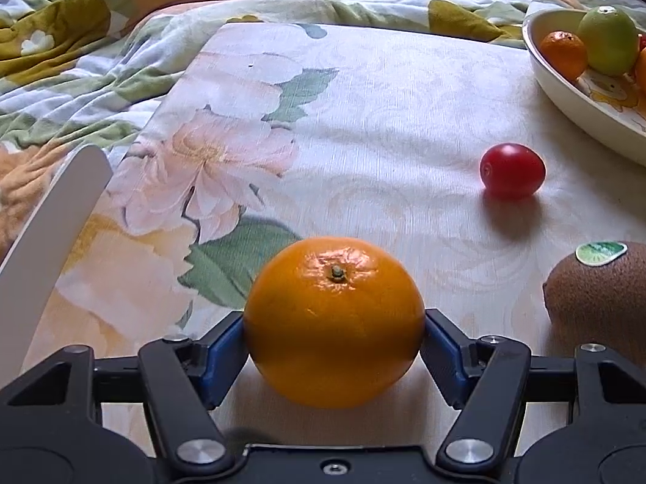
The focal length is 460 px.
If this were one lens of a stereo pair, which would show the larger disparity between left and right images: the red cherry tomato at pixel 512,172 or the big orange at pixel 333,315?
the big orange
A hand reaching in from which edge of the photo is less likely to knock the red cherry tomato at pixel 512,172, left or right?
left
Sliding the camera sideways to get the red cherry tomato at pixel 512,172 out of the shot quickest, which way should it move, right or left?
left
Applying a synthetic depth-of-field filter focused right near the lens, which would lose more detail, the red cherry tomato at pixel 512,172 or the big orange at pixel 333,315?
the red cherry tomato
